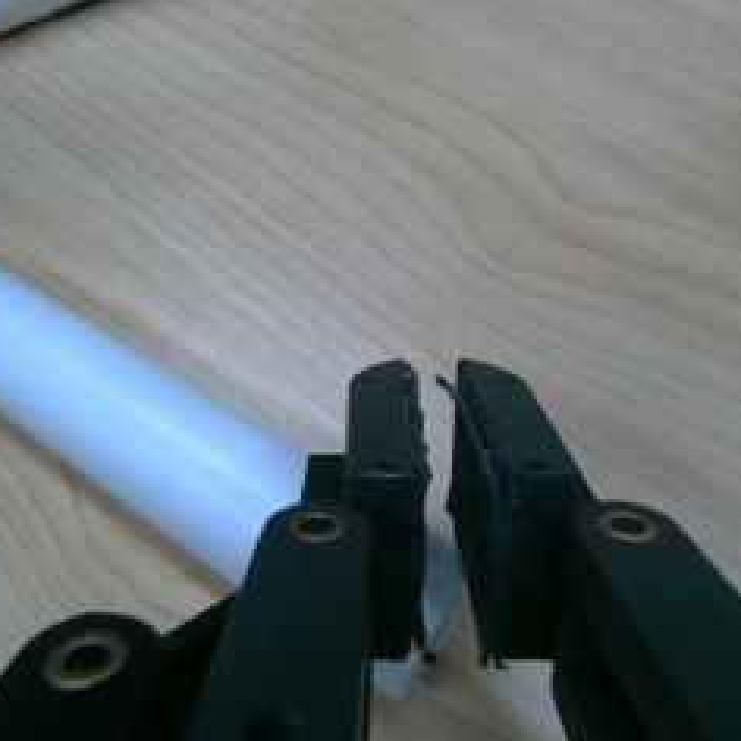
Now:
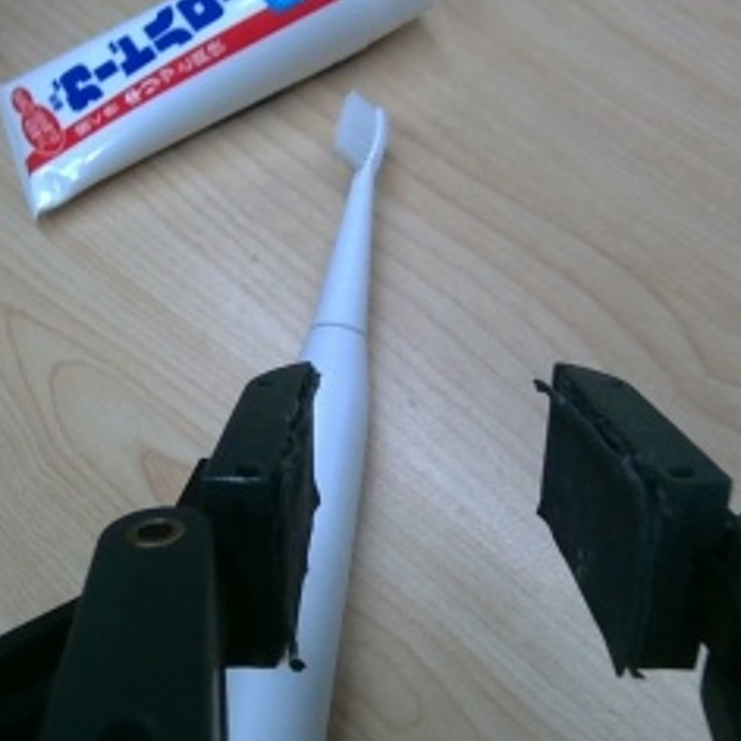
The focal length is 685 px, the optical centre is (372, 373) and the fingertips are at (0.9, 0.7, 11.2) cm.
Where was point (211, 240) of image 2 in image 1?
[44, 111]
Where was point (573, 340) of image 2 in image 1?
[418, 179]
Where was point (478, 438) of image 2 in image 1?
[306, 272]
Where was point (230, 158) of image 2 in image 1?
[74, 41]
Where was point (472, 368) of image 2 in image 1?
[306, 209]
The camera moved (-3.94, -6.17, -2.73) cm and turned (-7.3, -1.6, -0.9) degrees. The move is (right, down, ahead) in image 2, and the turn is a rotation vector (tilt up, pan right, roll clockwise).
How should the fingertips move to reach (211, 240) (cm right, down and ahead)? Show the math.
Match in image 1: (44, 111)
Lens distortion: small
Corrected for the turn = (44, 111) rotated by (7.3, 1.6, 0.9) degrees = (53, 4)
Disparity in y = 4 - 240 = -236 px
Pixels from centre = 4 - 373 = -369 px
Depth = (focal length * move down - pixels from centre * move ahead) / disparity = (685 * (-6.17) - (-369) * (-2.73)) / (-236) = (-4226.45 - 1007.37) / (-236) = -5233.82 / (-236) = 22.2 cm
Right of the camera = (x - centre x) * depth / focal length = (211 - 372) * 22.2 / 685 = -5.2 cm
Down from the camera = (y - centre y) * depth / focal length = (240 - 373) * 22.2 / 685 = -4.3 cm
From the fingertips = (right, down, depth) - fingertips = (-5.2, -4.3, 22.2) - (0.9, 0.7, 11.2) = (-6.1, -5.0, 11.0) cm
If I closed now, would that point be between the fingertips? no
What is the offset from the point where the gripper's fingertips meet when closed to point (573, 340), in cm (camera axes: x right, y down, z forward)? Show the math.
Match in image 1: (418, 179)
Lens distortion: small
Corrected for the turn = (418, 179) rotated by (7.3, 1.6, 0.9) degrees = (444, 81)
Disparity in y = 81 - 340 = -259 px
Pixels from centre = 81 - 373 = -292 px
Depth = (focal length * move down - pixels from centre * move ahead) / disparity = (685 * (-6.17) - (-292) * (-2.73)) / (-259) = (-4226.45 - 797.16) / (-259) = -5023.61 / (-259) = 19.4 cm
Right of the camera = (x - centre x) * depth / focal length = (573 - 372) * 19.4 / 685 = 5.7 cm
Down from the camera = (y - centre y) * depth / focal length = (340 - 373) * 19.4 / 685 = -0.9 cm
From the fingertips = (right, down, depth) - fingertips = (5.7, -0.9, 19.4) - (0.9, 0.7, 11.2) = (4.8, -1.6, 8.2) cm
If I closed now, would that point be between the fingertips? no
